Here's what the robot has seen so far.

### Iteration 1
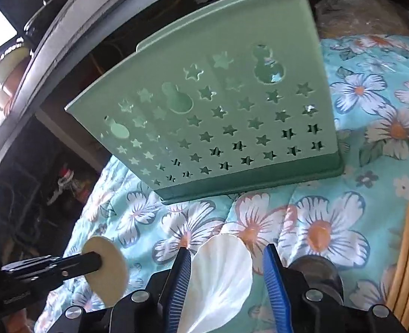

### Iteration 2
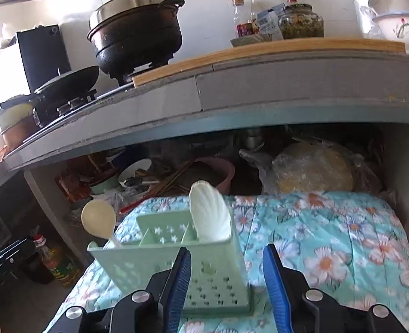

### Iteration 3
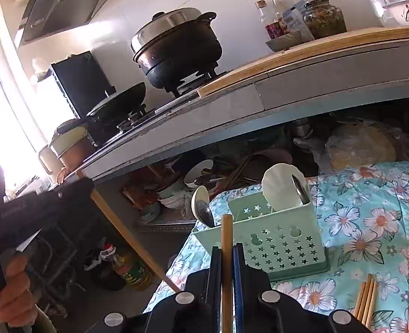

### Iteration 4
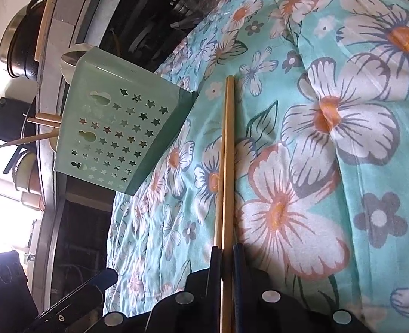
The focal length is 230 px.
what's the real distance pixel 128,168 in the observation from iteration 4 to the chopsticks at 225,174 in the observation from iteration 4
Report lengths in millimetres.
205
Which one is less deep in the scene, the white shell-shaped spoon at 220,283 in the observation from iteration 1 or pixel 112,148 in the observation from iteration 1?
white shell-shaped spoon at 220,283 in the observation from iteration 1
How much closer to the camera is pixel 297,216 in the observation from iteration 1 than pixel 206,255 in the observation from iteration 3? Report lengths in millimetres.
327
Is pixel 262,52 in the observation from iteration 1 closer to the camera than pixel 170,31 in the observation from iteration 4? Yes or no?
yes
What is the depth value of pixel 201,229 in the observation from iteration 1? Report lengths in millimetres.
191
